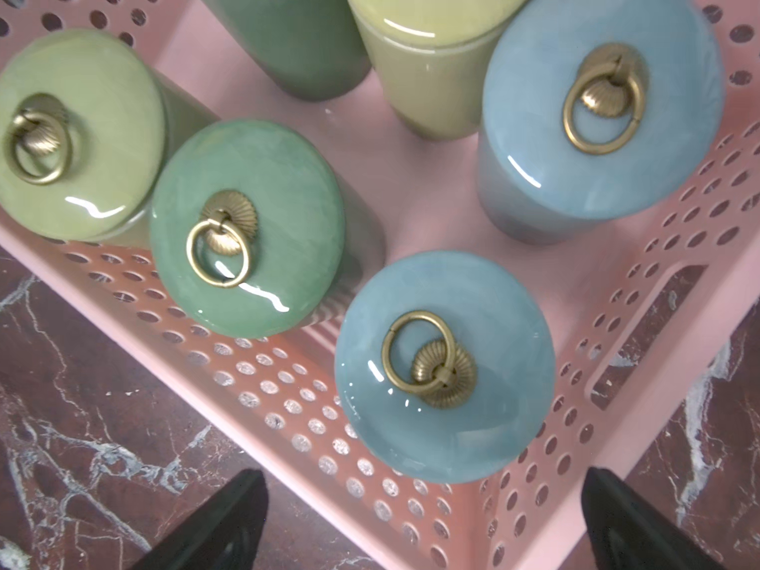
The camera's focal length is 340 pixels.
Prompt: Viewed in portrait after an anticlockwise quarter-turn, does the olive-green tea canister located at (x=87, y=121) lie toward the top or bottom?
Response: bottom

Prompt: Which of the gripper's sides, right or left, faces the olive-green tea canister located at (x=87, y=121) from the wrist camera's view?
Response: left

